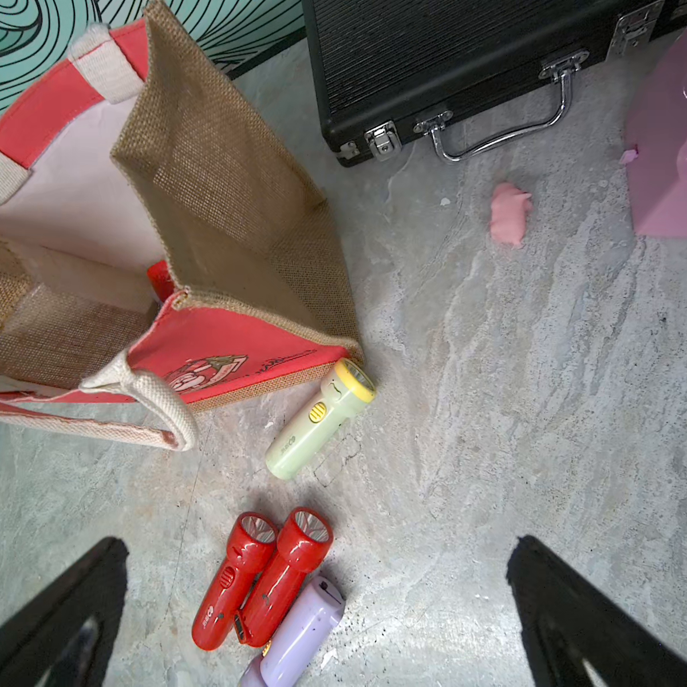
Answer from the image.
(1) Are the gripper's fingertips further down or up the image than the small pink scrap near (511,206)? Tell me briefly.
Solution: In the image, the gripper's fingertips appear further down.
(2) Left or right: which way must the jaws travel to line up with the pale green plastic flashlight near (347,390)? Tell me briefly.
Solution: Right, that's it.
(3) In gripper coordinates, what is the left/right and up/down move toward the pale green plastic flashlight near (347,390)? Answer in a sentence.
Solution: Move the gripper 32 mm right and 98 mm down.
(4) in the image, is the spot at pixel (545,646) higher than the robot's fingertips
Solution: No.
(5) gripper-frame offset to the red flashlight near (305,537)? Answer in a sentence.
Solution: In the end effector's own frame, reaching the red flashlight near (305,537) takes a move of 4 mm left, 206 mm down and 166 mm forward.
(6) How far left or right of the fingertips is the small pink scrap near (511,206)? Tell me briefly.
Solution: Maybe 164 mm right.
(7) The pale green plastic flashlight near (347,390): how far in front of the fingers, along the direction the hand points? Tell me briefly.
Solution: About 218 mm along the axis.
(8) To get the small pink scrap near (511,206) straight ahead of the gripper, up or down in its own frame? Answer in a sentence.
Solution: In the gripper's frame, pointing straight at the small pink scrap near (511,206) requires the gripper to move up.
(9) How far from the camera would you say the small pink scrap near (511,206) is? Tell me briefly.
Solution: Roughly 317 mm.
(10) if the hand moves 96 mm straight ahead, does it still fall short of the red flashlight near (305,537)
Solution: Yes
